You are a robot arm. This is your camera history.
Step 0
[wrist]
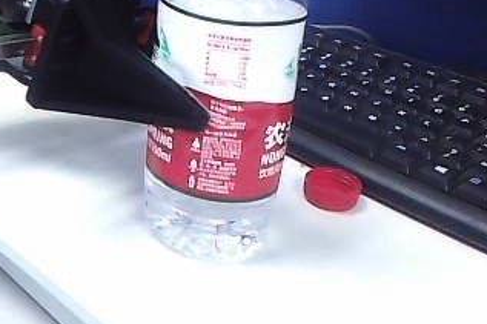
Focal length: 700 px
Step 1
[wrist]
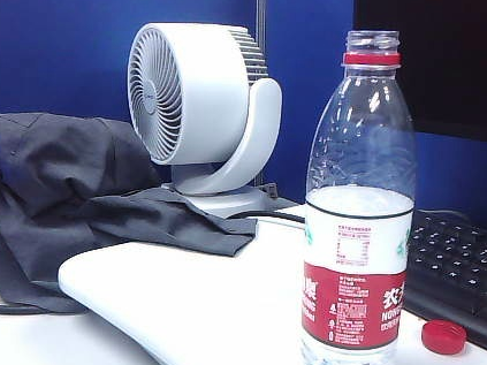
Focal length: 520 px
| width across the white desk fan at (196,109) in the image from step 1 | 23.2 centimeters |
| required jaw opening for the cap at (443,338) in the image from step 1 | 3.2 centimeters |
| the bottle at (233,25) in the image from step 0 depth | 29.8 centimeters |
